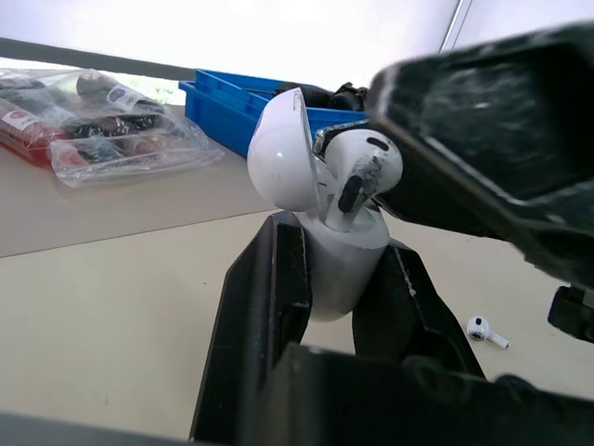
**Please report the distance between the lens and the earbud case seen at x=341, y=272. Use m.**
0.071m.

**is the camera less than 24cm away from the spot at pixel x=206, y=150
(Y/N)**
N.

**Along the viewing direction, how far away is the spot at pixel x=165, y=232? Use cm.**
29.5cm.

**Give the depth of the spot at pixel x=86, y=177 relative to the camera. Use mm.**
310mm.

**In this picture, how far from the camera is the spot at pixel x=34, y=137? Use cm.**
32.0cm.

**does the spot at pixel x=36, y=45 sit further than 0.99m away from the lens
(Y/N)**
N.

